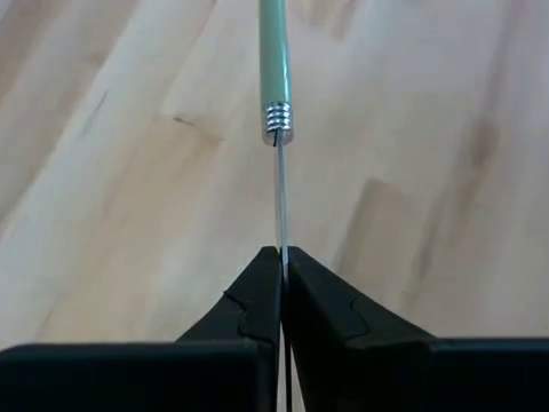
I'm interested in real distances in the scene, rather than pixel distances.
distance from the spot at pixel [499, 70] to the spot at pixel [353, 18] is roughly 98 millimeters
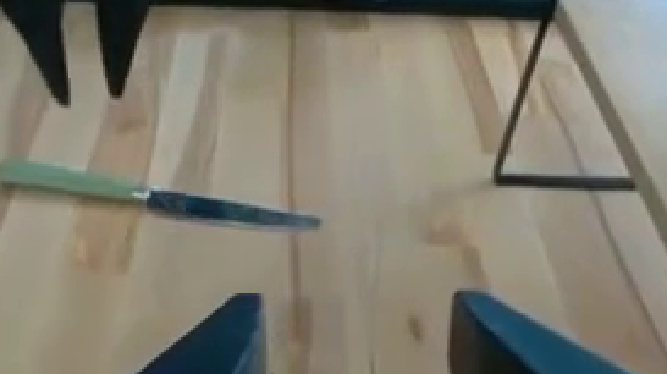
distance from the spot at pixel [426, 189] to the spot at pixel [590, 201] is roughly 114 millimeters
